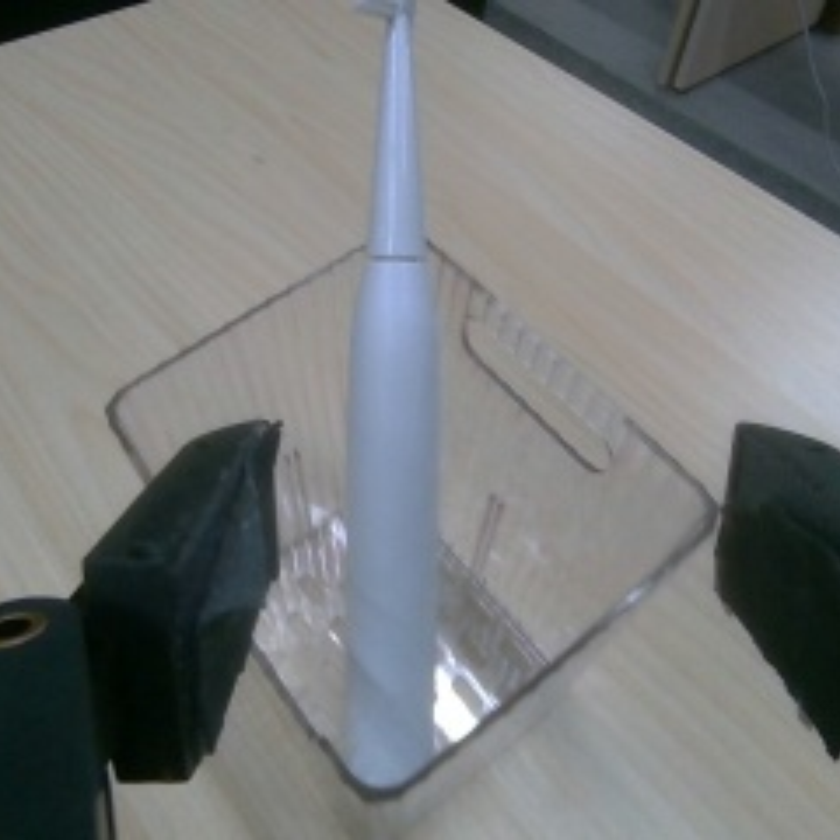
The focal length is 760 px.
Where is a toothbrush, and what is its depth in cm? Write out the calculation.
Position in the image: (397, 344)
Edges: (351, 393), (439, 393)
Apparent span = 439 - 351 = 88 px
Real span ~ 2.3 cm
Depth = focal length * real span / apparent span = 760 * 2.3 / 88 = 19.9 cm
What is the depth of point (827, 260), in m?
0.39
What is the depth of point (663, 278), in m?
0.37
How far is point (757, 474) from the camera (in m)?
0.09
